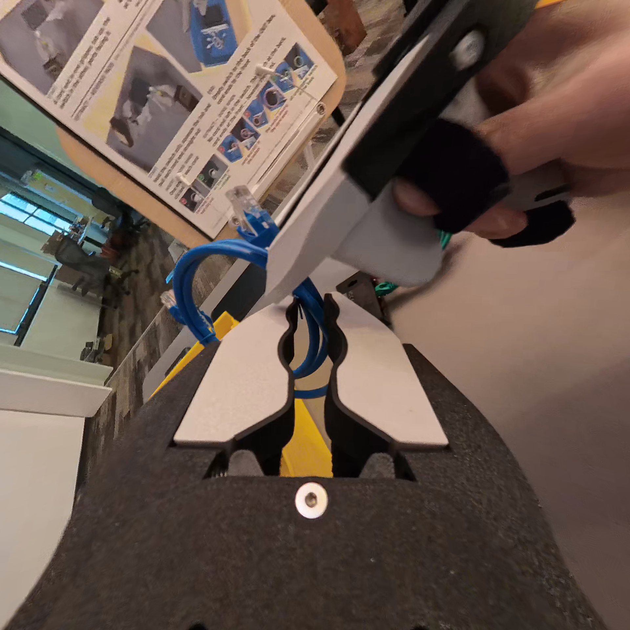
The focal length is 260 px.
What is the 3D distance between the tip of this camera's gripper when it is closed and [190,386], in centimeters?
8.1

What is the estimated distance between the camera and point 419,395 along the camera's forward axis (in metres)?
0.07

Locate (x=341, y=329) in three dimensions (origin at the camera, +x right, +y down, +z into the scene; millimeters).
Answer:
(10, 5, 101)

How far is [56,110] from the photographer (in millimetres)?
310

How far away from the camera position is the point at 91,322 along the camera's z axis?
4.01 metres

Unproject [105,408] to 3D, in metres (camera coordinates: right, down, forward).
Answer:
(-2.182, 0.971, 2.749)

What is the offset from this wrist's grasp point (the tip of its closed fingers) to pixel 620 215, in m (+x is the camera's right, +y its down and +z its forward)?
(0.274, -0.080, 0.092)

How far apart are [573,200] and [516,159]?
10.68 inches

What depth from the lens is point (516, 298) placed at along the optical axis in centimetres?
25.9

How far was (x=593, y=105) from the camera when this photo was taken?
0.07 meters

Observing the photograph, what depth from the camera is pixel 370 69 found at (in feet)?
6.90

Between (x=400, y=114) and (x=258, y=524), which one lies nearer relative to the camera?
(x=258, y=524)

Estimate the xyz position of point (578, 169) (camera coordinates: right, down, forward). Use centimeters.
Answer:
(9.7, -5.4, 9.7)

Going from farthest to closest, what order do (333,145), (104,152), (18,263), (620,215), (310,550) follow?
(18,263), (104,152), (620,215), (333,145), (310,550)

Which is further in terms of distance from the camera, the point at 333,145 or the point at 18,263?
the point at 18,263

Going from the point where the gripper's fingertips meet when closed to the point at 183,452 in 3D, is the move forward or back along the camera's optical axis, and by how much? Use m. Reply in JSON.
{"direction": "back", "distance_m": 0.083}

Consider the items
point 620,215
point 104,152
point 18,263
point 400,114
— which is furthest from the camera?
point 18,263

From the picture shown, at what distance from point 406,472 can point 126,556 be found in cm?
5.4

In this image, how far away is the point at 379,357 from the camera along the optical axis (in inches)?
3.48

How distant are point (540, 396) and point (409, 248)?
21.4 centimetres

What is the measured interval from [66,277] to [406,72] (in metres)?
5.30

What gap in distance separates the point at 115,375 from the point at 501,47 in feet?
12.25

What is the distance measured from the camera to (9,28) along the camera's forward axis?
0.29m

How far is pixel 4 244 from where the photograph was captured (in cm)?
421.6

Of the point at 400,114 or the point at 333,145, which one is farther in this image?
the point at 333,145

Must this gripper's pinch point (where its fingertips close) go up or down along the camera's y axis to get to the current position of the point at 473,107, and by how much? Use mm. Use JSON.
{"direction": "up", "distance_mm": 59}

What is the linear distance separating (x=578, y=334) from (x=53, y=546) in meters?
3.18
